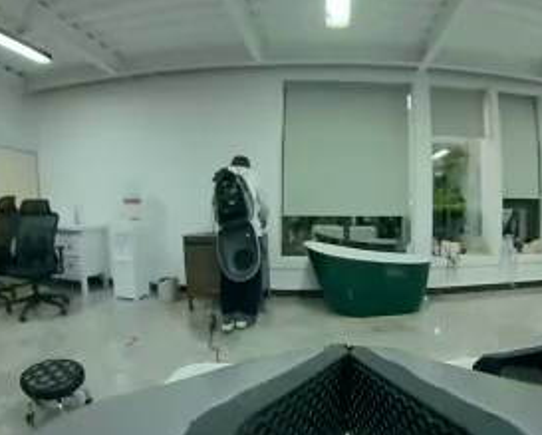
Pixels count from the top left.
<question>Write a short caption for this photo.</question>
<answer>Person standing in a white-walled room</answer>
<question>What's the length of the vector from the green tub @ (388, 275) to the spot at (108, 2) in meters? A rough figure will do. Leave out the unit.</question>
<answer>3.7</answer>
<question>If you measured straight from the spot at (394, 64) to the spot at (201, 92) with a ruler, what would you get in meters? A rough figure will do. Leave out the unit.</question>
<answer>2.4</answer>
<question>Depth estimate for the green tub @ (388, 275), please. I need it in meters. A rough figure will do. Leave out the unit.</question>
<answer>2.6</answer>
<question>I want to know how far the spot at (467, 221) is from the spot at (334, 4). I need it in meters. A rough figure will do. Leave out the unit.</question>
<answer>2.9</answer>
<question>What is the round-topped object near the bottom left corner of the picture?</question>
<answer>A black stool on wheels</answer>
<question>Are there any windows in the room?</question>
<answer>Yes, there are.</answer>
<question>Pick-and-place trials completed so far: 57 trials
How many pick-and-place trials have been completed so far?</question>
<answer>So far, 57 trials have been completed.</answer>
